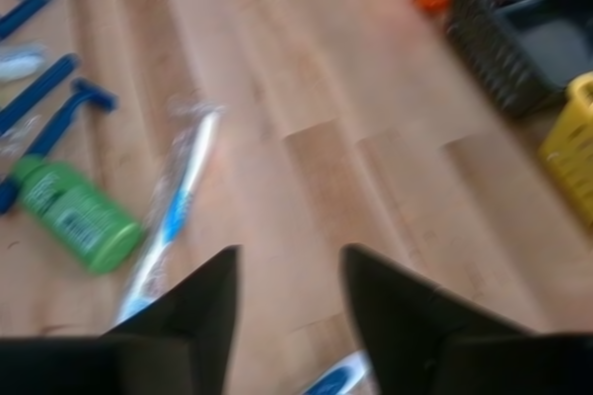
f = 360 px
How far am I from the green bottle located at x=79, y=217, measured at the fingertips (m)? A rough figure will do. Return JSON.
{"value_m": 0.16}
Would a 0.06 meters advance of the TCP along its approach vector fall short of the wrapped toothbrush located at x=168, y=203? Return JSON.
{"value": true}
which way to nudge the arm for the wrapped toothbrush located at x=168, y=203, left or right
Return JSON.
{"value": "left"}
